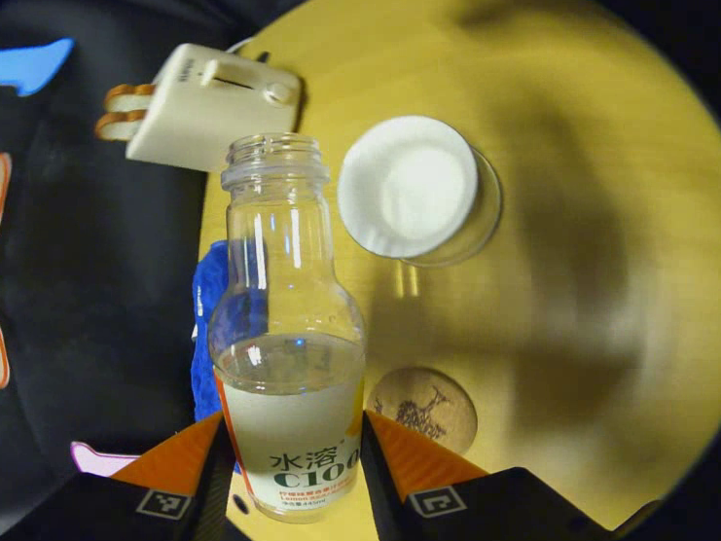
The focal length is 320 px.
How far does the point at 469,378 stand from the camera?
17.5 centimetres

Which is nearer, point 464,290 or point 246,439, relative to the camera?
point 246,439

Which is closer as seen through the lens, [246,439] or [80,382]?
[246,439]

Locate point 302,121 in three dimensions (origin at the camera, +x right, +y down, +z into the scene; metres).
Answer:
(-0.057, -0.192, 0.310)

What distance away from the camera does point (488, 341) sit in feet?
0.559

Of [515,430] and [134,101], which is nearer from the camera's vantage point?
[515,430]

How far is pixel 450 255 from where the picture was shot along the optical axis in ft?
0.608

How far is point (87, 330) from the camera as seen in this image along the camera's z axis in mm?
301

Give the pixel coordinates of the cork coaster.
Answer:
(426, 408)

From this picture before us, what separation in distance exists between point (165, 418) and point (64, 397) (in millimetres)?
184

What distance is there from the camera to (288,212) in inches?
3.57

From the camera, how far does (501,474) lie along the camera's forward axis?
6.8 centimetres

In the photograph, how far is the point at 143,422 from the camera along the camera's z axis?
0.356 metres

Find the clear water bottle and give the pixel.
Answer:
[286,321]

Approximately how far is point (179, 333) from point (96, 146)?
377 mm

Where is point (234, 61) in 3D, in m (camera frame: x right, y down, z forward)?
(-0.108, -0.239, 0.224)

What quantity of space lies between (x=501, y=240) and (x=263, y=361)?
6.00 inches

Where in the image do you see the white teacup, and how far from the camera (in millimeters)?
(413, 185), 181 millimeters

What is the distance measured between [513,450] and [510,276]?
0.120 metres

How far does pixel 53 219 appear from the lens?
0.853 ft
